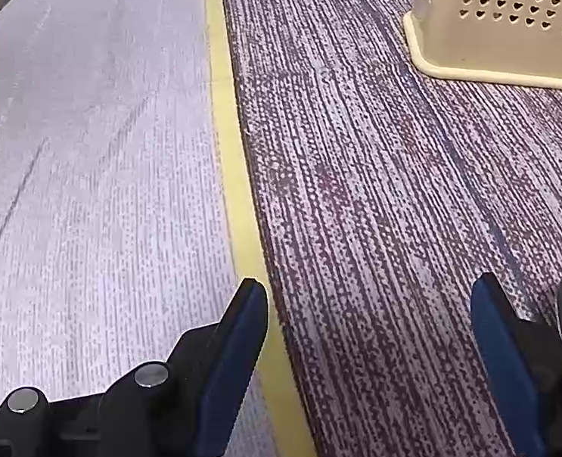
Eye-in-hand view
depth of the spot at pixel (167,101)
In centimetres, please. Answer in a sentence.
Along the camera's viewing axis, the spot at pixel (167,101) is 20.4 centimetres out.
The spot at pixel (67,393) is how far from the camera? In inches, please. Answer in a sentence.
The camera is separated from the spot at pixel (67,393) by 5.3 inches.
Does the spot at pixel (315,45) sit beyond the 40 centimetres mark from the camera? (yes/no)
no
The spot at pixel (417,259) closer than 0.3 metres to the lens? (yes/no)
yes
